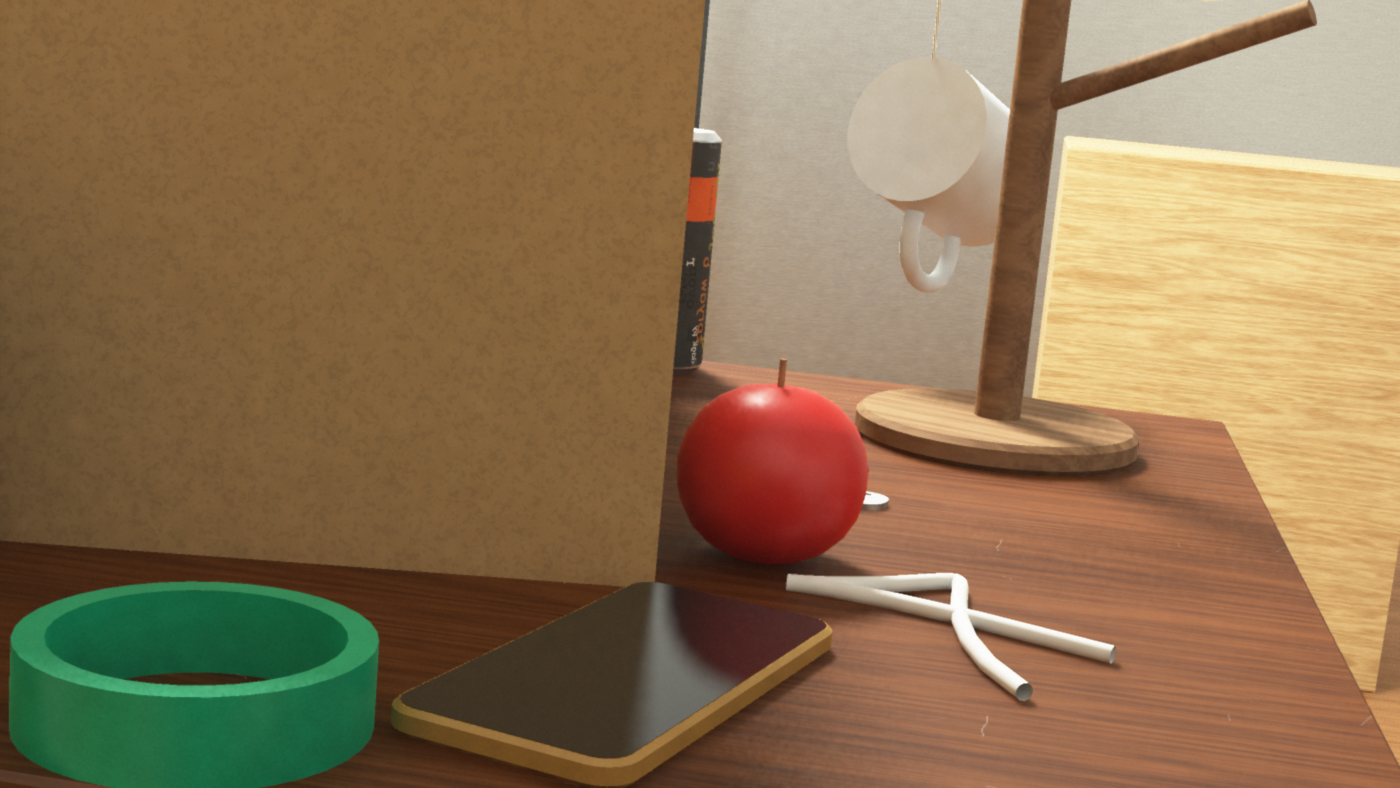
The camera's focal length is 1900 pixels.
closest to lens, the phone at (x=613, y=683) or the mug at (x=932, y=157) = the phone
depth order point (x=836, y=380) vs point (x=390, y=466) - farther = point (x=836, y=380)
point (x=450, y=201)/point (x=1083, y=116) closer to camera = point (x=450, y=201)
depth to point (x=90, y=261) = 0.620 meters
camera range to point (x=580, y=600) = 0.628 meters
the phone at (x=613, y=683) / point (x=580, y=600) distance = 0.102 meters
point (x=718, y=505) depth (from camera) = 0.666 meters
